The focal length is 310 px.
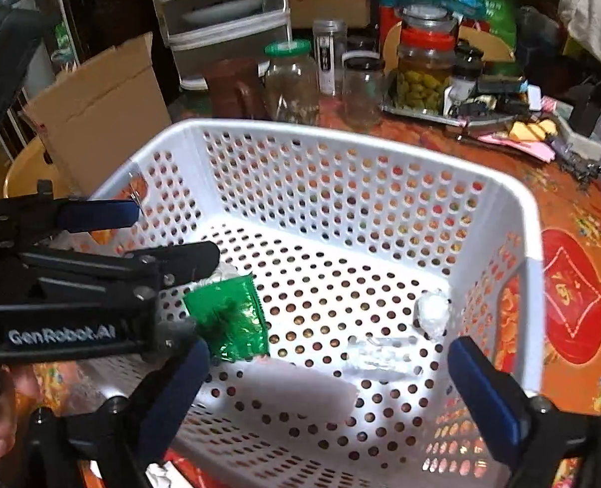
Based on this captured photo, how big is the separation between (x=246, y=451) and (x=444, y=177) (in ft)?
0.688

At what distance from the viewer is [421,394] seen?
0.193 m

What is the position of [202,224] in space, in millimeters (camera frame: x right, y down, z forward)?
(-109, -22, 327)

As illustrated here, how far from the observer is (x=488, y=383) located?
0.076 metres

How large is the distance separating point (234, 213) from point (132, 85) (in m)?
0.310

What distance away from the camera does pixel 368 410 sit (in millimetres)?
192

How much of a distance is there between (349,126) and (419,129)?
11.2cm

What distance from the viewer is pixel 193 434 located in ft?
0.384

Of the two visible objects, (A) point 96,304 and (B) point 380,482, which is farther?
(B) point 380,482

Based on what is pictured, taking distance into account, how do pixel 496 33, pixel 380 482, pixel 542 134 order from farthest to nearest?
pixel 496 33 → pixel 542 134 → pixel 380 482

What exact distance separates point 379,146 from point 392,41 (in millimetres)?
761

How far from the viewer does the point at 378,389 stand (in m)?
0.201

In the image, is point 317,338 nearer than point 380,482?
No

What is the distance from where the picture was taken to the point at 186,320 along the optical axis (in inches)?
9.02

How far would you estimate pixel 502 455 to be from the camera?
55 millimetres

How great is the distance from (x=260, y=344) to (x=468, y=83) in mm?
514

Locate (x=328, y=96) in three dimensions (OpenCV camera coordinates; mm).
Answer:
(48, -272, 517)

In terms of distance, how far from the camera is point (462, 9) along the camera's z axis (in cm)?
58.8

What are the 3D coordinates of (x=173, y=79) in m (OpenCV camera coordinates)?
(-0.324, -0.409, 0.641)

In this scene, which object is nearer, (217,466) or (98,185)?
(217,466)

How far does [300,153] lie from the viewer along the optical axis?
237 mm

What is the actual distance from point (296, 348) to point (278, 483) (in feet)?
0.458

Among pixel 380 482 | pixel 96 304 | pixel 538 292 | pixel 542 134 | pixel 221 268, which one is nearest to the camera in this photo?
pixel 96 304
